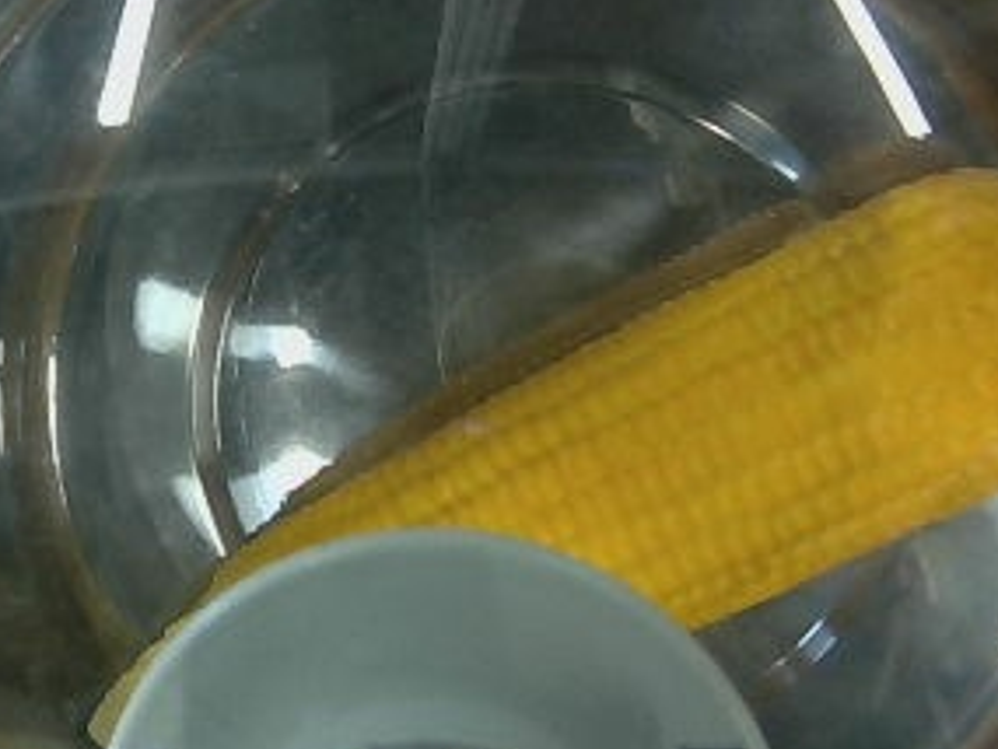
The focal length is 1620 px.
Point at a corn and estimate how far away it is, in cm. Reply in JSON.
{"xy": [772, 421], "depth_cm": 24.1}
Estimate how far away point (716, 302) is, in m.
0.253
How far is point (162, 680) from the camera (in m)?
0.156
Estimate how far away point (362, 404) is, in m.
0.305
